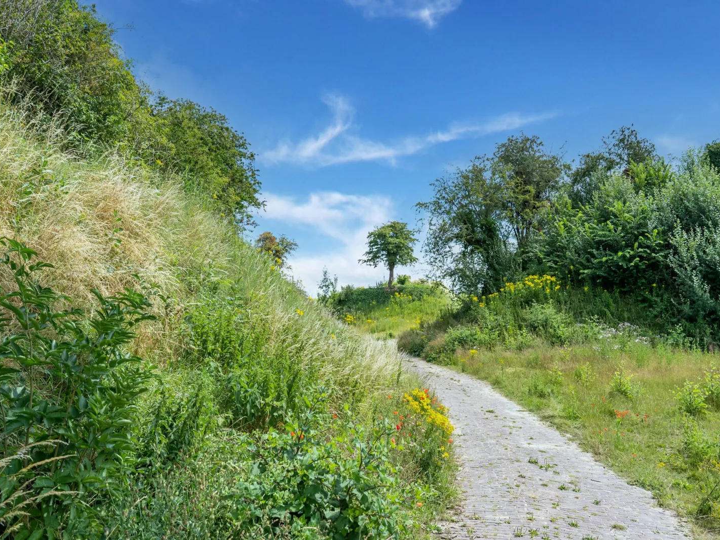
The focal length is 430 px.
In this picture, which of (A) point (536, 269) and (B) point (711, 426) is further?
(A) point (536, 269)

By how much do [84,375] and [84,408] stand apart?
0.55 ft

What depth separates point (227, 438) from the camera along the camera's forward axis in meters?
3.13

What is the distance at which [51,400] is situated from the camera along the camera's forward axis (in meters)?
2.62

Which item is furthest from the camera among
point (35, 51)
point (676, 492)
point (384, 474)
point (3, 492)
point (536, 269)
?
point (536, 269)

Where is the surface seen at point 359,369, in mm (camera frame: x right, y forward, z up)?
(-7, 5887, -1353)

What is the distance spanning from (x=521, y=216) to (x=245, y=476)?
2079cm

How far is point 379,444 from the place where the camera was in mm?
2805

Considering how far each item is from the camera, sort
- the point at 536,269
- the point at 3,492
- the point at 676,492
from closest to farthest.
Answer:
the point at 3,492 → the point at 676,492 → the point at 536,269

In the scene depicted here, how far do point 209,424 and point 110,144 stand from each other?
7.07 metres

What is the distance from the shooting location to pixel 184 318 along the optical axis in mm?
4802

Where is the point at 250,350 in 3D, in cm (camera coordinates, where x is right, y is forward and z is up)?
(-120, 475, -88)

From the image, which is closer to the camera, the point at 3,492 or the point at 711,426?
the point at 3,492

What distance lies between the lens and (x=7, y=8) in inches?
306

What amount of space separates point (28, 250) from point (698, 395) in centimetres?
827

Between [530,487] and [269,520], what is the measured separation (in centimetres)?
316

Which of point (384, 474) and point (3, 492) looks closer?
point (3, 492)

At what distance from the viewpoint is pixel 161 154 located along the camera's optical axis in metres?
10.2

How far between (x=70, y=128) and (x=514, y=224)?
18.8 metres

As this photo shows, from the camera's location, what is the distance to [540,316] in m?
12.5

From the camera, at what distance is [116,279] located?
480 cm

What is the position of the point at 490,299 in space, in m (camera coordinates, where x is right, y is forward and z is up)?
(4.49, 14.91, -1.02)

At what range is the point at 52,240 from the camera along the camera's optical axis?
4.38m
